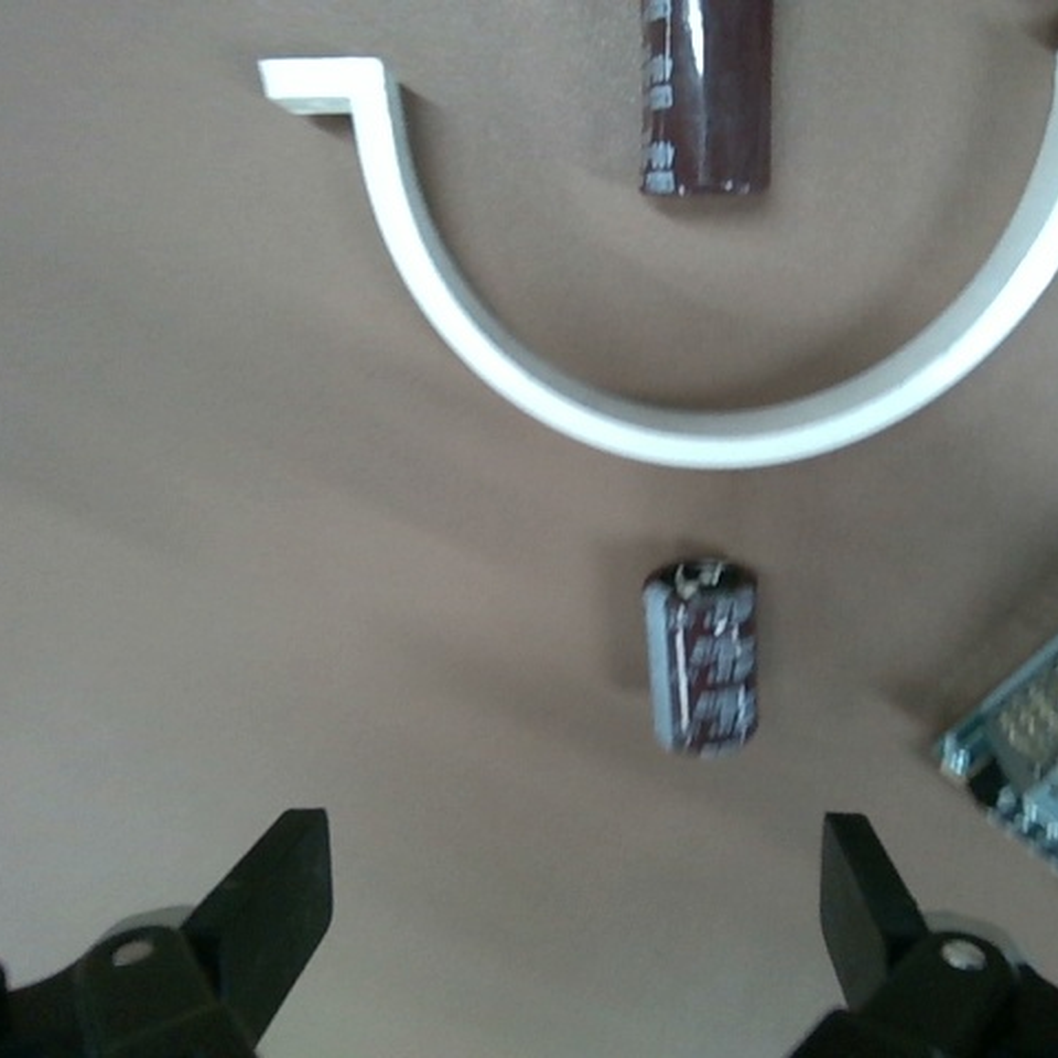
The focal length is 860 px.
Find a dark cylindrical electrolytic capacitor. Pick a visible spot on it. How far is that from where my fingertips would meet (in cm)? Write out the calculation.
Where the fingertips would meet: at (575, 861), depth ≈ 16.4 cm
Dark cylindrical electrolytic capacitor: at (706, 78), depth ≈ 17.5 cm
Forward = object depth - fingertip depth = 17.5 - 16.4 = 1.1 cm
Right of the fingertips ≈ 2.6 cm
Down from the fingertips ≈ -15.7 cm
Distance = sqrt(forward^2 + right^2 + down^2) = sqrt(1.1^2 + 2.6^2 + (-15.7)^2) = 16.0 cm
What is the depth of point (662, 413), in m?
0.221
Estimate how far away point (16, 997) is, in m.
0.104
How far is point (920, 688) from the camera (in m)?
0.252
